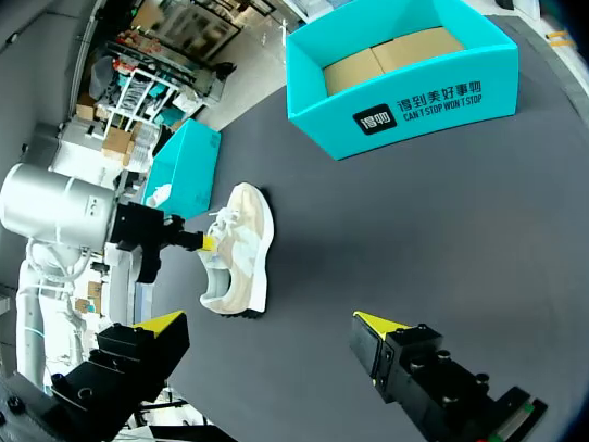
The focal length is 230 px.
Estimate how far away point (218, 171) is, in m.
0.71
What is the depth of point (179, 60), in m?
2.50
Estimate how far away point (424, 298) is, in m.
0.25
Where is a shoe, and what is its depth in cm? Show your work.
Position in the image: (241, 230)
Edges: (228, 314), (243, 183)
Size in pixels = √((243 - 228)² + (314 - 183)²) = 132 px
True size ≈ 27.3 cm
Depth = focal length · true size / size in pixels = 230 · 27.3 / 132 = 47.6 cm
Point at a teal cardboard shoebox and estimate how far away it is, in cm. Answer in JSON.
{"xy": [377, 62], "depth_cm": 35.3}
